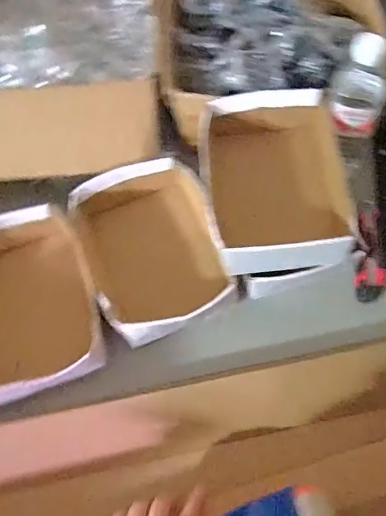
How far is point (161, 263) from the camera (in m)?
0.59
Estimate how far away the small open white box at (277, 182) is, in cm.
59.0
